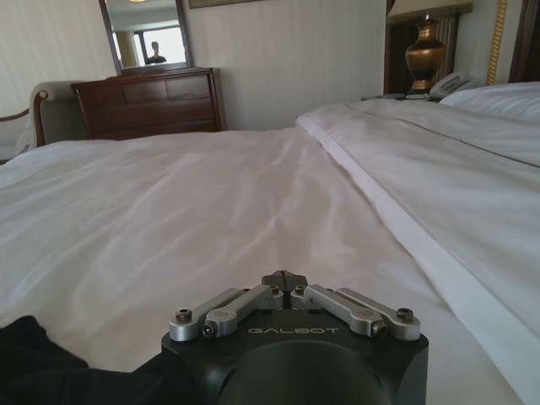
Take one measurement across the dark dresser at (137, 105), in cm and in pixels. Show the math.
Real size: about 113.2 cm
Edges: (83, 111), (219, 98)
Size in pixels = sqrt((219 - 83)^2 + (111 - 98)^2) = 137 px
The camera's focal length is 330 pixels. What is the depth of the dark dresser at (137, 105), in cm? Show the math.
Distance = focal length * real size / size in pixels = 330 * 113.2 / 137 = 272.7 cm
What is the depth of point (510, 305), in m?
0.240
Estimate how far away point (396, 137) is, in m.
0.619
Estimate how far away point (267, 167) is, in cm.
74.3
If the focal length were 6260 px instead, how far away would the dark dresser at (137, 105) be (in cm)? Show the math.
Distance = focal length * real size / size in pixels = 6260 * 113.2 / 137 = 5172.5 cm
